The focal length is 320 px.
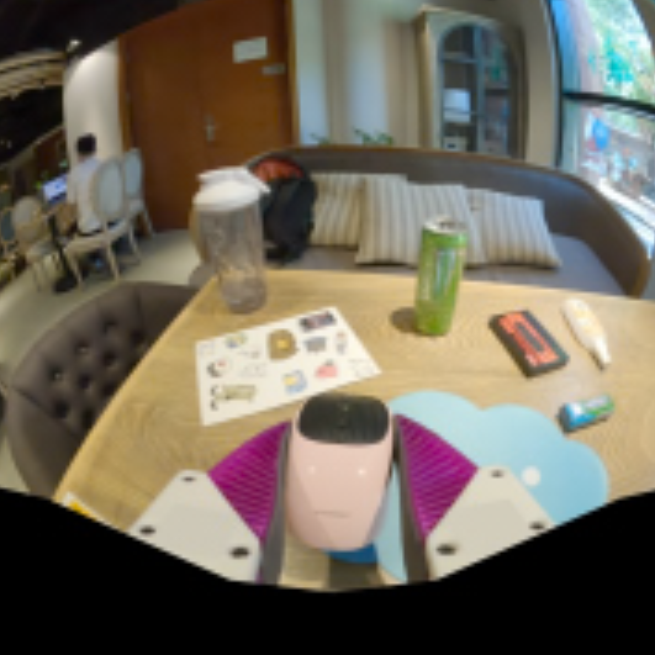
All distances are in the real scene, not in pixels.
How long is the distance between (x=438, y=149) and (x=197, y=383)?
1412 mm

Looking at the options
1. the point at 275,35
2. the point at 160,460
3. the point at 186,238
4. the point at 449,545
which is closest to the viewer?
the point at 449,545

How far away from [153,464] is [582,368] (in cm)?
55.1

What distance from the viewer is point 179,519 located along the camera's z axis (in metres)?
0.074

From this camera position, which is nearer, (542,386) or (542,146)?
(542,386)

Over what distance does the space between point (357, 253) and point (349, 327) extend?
699mm

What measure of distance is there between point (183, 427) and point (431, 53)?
2.638 m

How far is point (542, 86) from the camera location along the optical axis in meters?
1.464

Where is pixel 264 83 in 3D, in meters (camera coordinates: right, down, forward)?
(-0.588, -2.182, 2.264)

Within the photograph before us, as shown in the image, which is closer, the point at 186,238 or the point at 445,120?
the point at 445,120

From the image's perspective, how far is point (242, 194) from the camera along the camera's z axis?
0.386 m

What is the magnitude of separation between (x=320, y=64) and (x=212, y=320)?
2.747m

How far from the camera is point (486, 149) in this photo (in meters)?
2.213

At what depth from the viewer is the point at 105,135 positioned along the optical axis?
7.571ft

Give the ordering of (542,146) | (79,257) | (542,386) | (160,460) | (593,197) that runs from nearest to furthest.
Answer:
(160,460), (542,386), (593,197), (542,146), (79,257)

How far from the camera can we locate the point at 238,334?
0.458 metres

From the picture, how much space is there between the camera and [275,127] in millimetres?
2529

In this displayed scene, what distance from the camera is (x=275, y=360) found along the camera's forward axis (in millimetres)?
411

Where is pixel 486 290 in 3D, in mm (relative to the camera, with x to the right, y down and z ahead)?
(275, -60, 509)

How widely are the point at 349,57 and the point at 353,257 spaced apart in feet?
7.097

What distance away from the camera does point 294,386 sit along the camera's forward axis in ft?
1.230

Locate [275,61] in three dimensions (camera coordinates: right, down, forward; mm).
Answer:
(-484, -2352, 2122)

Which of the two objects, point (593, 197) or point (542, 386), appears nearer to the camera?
point (542, 386)
